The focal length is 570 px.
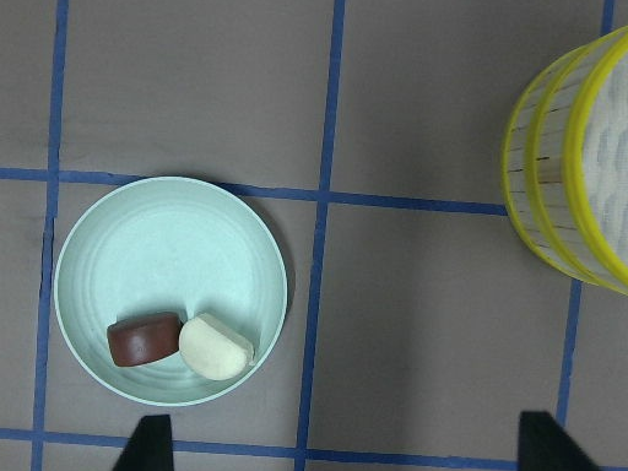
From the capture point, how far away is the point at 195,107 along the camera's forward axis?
1.644ft

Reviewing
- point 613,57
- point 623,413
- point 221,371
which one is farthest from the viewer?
point 623,413

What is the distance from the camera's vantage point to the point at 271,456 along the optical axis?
1.743 ft

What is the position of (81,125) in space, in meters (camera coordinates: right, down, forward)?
(-0.207, -0.098, 0.497)

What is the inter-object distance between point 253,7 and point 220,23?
0.033 meters

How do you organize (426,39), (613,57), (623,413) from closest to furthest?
1. (613,57)
2. (426,39)
3. (623,413)

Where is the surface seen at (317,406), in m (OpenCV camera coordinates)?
(0.003, 0.158, 0.530)

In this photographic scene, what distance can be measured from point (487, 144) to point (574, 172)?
13.1cm

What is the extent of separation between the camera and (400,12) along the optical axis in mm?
504

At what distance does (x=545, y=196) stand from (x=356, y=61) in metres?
0.201

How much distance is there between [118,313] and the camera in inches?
20.04

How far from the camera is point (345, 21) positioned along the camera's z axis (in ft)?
1.647

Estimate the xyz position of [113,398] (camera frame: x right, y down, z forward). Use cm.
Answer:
(-18.4, 14.9, 51.9)

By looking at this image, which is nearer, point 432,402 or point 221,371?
point 221,371

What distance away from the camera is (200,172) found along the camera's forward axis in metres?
0.507

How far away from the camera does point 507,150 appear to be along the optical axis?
0.499m

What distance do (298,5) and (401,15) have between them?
9.2 cm

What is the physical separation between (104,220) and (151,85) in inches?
4.97

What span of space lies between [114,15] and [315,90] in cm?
18.9

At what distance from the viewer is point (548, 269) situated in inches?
20.89

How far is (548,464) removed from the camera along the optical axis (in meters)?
0.131

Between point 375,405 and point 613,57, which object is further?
point 375,405

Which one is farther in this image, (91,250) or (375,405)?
(375,405)
